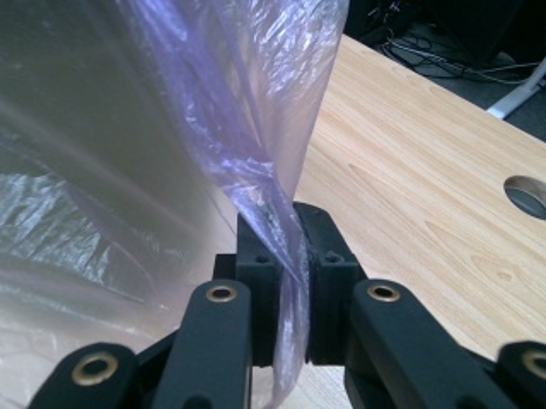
- The spot at pixel (x=287, y=234) and the spot at pixel (x=371, y=317): which of them is farther from the lens? Tell me briefly.
- That's the spot at pixel (x=287, y=234).
- The spot at pixel (x=377, y=48) and the spot at pixel (x=388, y=162): which of them is farther from the lens? Tell me briefly.
- That's the spot at pixel (x=377, y=48).
- The spot at pixel (x=526, y=23) and the spot at pixel (x=55, y=282): which of them is farther from the lens? Tell me briefly.
- That's the spot at pixel (x=526, y=23).
